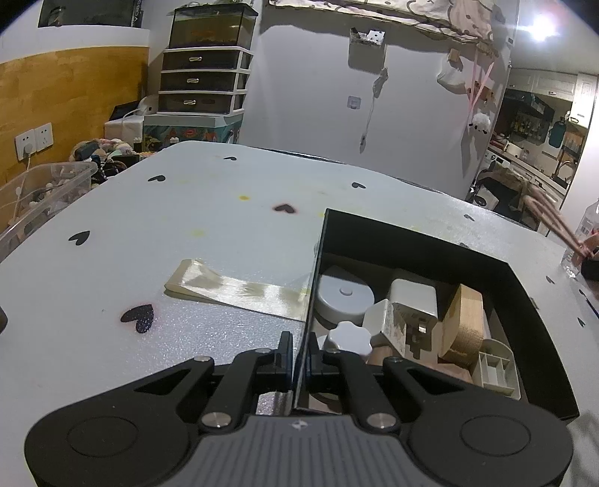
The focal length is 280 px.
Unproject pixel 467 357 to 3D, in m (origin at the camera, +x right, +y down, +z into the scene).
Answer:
(0.134, 0.067, 0.186)

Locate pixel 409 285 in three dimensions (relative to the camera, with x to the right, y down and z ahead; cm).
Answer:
(9.9, 1.1, 23.7)

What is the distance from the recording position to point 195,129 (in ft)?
2.94

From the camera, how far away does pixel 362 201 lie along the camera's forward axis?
44.7cm

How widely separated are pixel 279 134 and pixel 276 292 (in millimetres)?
1137

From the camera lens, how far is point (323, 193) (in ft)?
1.46

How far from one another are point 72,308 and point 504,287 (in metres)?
0.41

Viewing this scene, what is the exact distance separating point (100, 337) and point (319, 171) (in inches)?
18.81

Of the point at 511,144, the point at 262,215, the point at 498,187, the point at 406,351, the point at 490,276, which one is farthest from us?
the point at 511,144

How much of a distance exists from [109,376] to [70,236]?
0.688 ft

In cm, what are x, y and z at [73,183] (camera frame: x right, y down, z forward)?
(-41.1, -16.3, 36.4)

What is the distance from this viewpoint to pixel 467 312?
0.20 metres

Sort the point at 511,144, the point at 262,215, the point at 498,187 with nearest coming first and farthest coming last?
the point at 262,215
the point at 498,187
the point at 511,144

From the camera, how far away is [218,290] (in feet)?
0.75

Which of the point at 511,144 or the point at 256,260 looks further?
the point at 511,144

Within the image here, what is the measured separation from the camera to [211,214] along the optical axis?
0.33 meters

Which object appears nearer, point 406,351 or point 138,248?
point 406,351

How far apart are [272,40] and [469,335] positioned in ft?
4.27

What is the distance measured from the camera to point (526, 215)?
41.55 inches

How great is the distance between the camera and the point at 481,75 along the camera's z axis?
0.81 metres

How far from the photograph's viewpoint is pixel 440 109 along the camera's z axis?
3.210ft

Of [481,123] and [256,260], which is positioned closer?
[256,260]

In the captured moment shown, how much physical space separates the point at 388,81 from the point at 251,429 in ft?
4.29
